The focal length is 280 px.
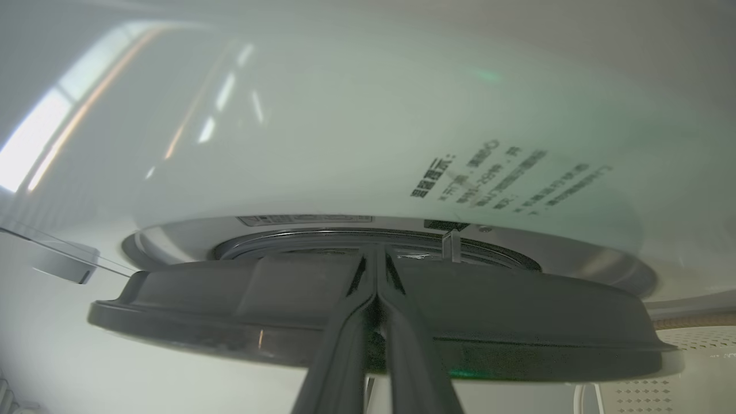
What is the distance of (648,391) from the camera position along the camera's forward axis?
328 millimetres

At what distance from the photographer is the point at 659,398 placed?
32.5 centimetres
